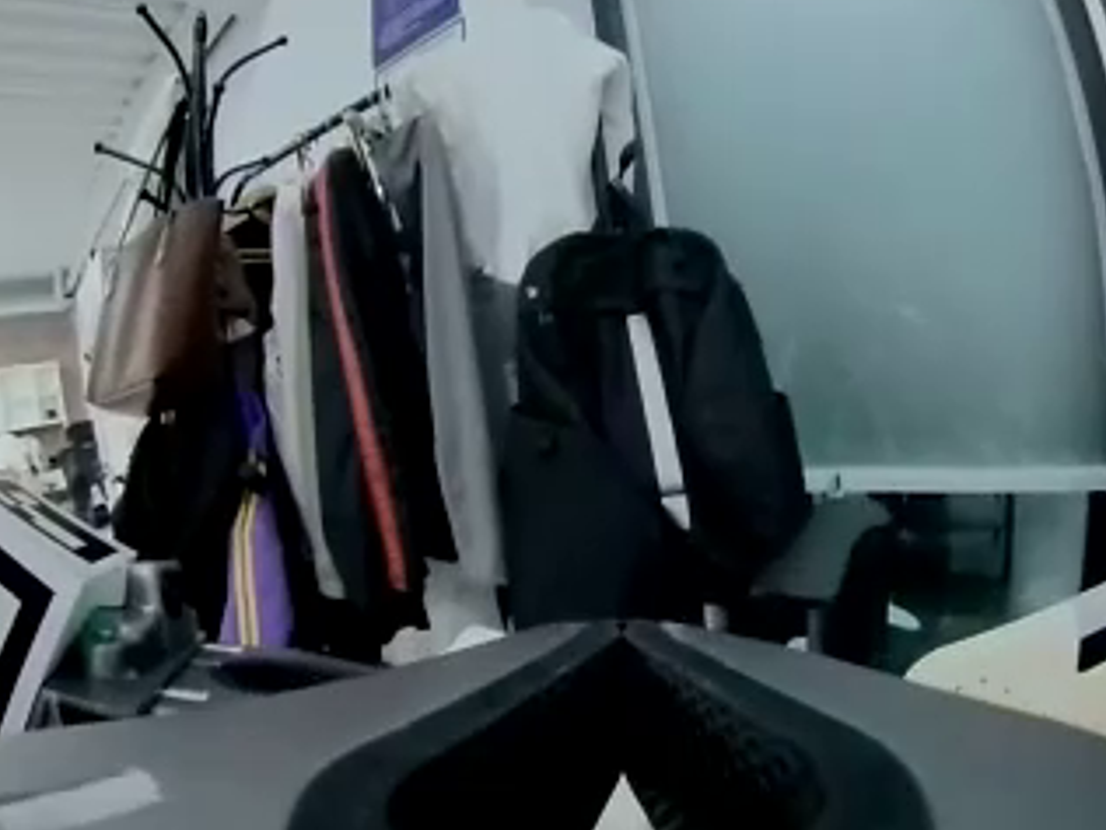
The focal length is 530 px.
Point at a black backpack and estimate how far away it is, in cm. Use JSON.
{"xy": [607, 534], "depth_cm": 47.8}
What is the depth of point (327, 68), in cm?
117.6
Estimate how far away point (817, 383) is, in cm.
105.0
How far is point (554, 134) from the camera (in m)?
0.669
